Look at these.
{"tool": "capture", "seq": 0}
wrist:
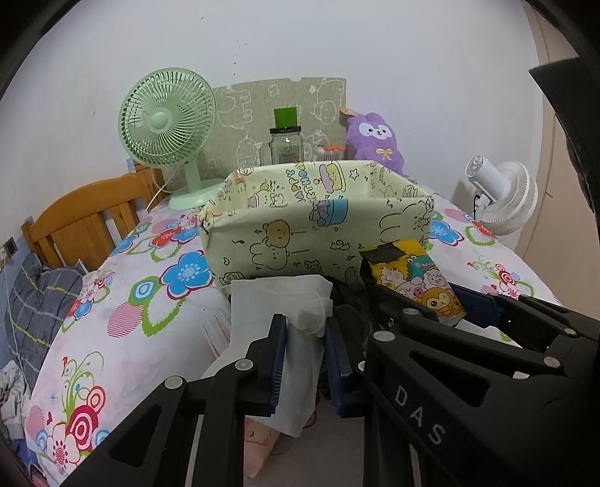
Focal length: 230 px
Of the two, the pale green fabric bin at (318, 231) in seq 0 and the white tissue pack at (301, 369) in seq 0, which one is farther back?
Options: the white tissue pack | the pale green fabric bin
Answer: the pale green fabric bin
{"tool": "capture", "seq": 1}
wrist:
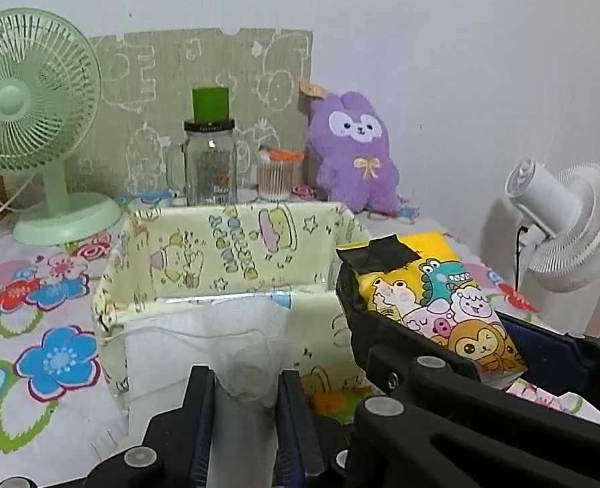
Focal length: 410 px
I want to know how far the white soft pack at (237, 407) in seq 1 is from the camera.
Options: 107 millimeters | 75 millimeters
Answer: 107 millimeters
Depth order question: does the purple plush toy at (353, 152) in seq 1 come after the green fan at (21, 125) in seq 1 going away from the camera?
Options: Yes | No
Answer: Yes
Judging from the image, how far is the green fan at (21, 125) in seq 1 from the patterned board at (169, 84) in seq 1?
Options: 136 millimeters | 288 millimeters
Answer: 288 millimeters
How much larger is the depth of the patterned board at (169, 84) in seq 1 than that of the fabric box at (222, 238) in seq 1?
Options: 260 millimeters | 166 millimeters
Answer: 260 millimeters
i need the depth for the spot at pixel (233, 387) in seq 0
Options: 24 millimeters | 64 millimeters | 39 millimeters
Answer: 64 millimeters
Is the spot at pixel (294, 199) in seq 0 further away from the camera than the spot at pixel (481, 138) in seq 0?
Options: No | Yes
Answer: No
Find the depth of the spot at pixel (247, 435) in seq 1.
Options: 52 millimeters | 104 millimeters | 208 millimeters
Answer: 104 millimeters
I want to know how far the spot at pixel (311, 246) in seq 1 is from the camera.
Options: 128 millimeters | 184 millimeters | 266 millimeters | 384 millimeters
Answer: 384 millimeters
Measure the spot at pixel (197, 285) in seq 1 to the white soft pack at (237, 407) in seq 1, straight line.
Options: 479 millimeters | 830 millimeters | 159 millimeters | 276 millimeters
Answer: 276 millimeters
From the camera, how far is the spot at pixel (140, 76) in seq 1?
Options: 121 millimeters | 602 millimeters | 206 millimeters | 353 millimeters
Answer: 602 millimeters
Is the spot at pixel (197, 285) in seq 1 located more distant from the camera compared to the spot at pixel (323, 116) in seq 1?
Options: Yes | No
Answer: No
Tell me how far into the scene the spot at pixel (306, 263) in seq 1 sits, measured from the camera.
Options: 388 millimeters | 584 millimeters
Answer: 388 millimeters
